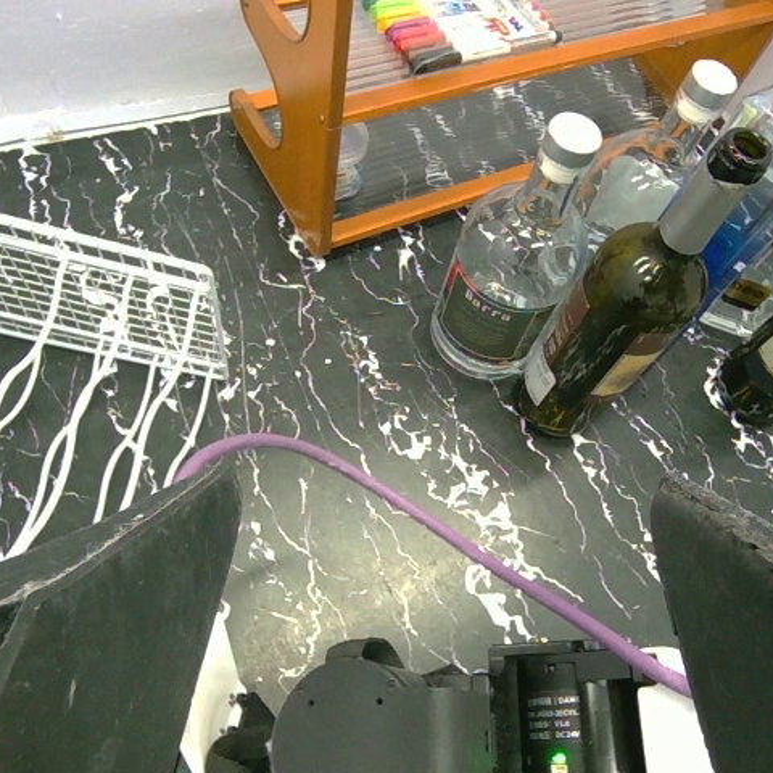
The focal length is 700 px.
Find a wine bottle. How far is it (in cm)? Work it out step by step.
Pixel: (622, 314)
Edge pixels: (601, 248), (690, 316)
Apparent size = √((690 - 601)² + (316 - 248)²) = 112 px
Physical size ≈ 7.0 cm
Depth = focal length · physical size / apparent size = 700 · 7.0 / 112 = 43.8 cm
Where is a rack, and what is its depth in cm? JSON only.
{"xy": [342, 84], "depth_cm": 44.6}
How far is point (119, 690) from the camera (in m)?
0.097
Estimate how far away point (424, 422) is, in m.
0.563
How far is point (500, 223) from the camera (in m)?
0.472
